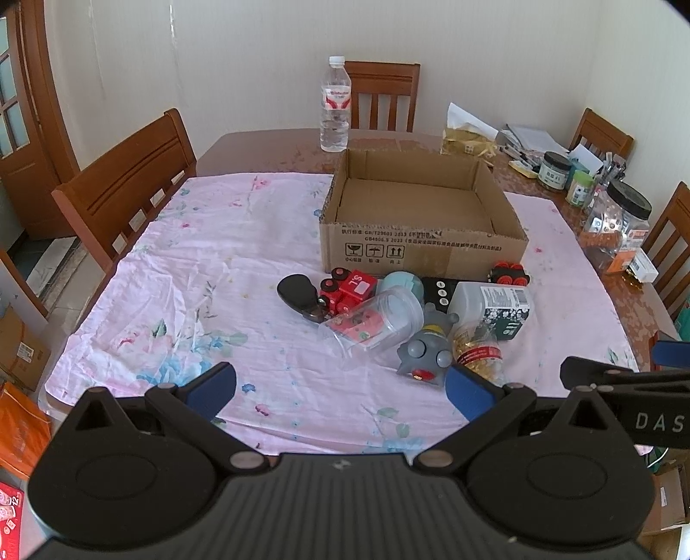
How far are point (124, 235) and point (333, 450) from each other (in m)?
0.557

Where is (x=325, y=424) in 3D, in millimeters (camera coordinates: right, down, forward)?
(-14, 121, 271)

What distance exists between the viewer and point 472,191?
21.23 inches

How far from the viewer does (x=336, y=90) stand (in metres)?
0.567

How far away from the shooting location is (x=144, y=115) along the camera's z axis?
1282mm

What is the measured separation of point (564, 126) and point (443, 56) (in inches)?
29.70

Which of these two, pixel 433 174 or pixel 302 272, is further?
pixel 433 174

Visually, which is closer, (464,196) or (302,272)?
(302,272)

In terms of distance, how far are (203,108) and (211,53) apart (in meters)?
0.291

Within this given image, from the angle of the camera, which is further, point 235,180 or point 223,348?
point 235,180

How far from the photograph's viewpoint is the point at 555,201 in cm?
56.7

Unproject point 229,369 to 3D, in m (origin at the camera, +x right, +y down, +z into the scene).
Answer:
(-0.049, 0.035, 0.132)

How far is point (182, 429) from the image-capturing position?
6.7cm

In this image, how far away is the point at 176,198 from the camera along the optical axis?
1.769ft

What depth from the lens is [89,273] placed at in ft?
5.022

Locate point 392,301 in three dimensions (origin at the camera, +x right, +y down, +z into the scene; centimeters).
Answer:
(5.4, 1.3, 33.8)

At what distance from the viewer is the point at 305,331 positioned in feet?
1.122

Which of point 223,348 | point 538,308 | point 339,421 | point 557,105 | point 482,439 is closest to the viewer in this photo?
point 482,439

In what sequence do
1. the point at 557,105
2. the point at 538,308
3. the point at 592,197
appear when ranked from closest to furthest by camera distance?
the point at 538,308, the point at 592,197, the point at 557,105

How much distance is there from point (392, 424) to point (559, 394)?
0.193 meters

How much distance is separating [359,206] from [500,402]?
438 millimetres

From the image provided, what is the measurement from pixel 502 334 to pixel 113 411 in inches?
13.45

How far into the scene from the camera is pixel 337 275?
1.137 ft
